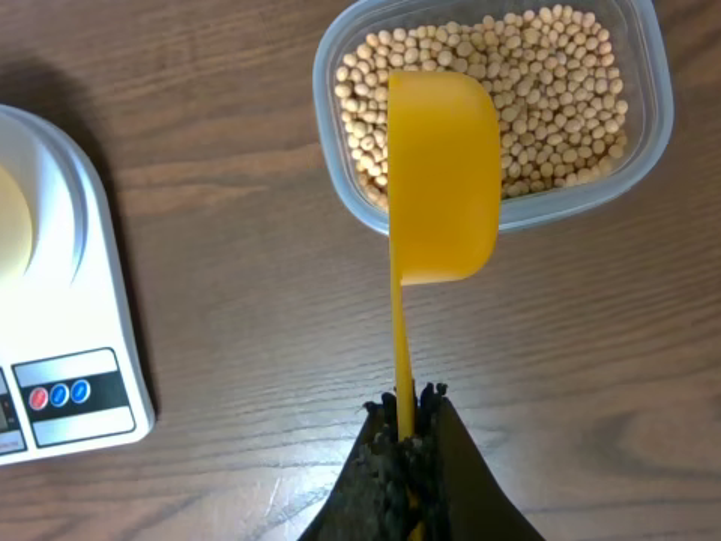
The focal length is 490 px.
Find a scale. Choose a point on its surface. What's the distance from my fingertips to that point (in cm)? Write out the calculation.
Where the fingertips would meet: pixel (396, 447), depth ≈ 9.5 cm
Scale: pixel (33, 383), depth ≈ 29.6 cm
Forward = object depth - fingertip depth = 29.6 - 9.5 = 20.1 cm
Right of the fingertips ≈ -22.3 cm
Down from the fingertips ≈ 3.6 cm
Total distance = √(forward² + right² + down²) = √(20.1² + (-22.3)² + 3.6²) = 30.2 cm
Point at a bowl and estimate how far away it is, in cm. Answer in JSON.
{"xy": [524, 212], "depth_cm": 22.5}
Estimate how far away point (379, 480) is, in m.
0.069
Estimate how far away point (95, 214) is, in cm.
28.9
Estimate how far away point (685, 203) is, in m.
0.288
